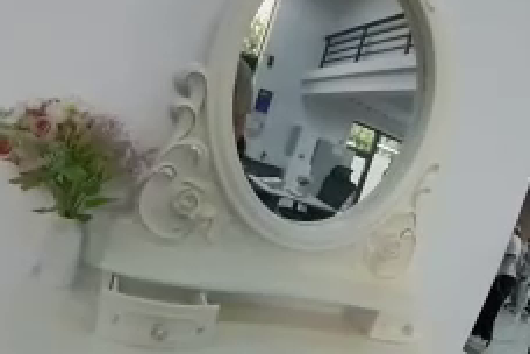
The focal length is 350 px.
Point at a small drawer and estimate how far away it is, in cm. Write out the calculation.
Location: (166, 306)
Edges: (98, 305), (214, 329)
Size in pixels = √((214 − 98)² + (329 − 305)²) = 118 px
Actual size ≈ 17.4 cm
Depth = focal length × actual size ÷ size in pixels = 350 × 17.4 ÷ 118 = 51.6 cm
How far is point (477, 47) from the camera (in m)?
0.77
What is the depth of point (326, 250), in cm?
74.6
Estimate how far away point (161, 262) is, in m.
0.57
